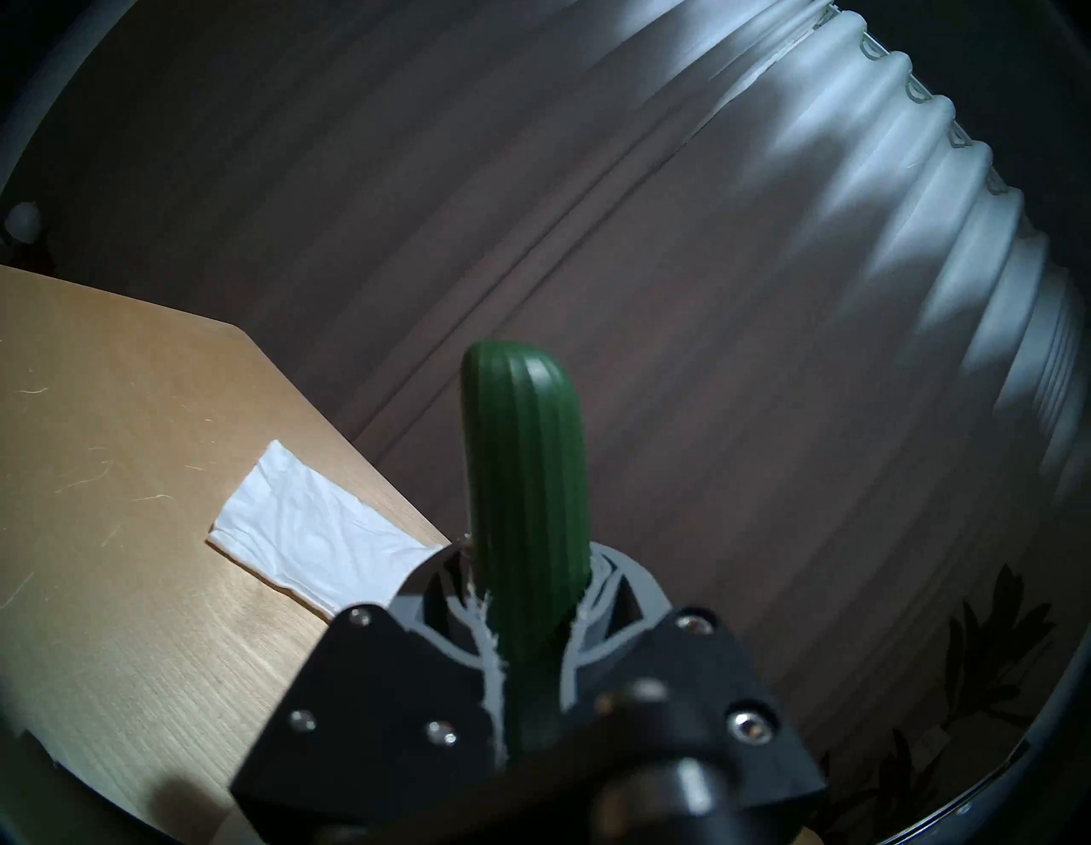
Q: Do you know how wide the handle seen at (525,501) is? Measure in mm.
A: about 27 mm
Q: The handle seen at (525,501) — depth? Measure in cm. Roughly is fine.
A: about 9 cm
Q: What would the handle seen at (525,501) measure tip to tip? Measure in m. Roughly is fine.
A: about 0.07 m
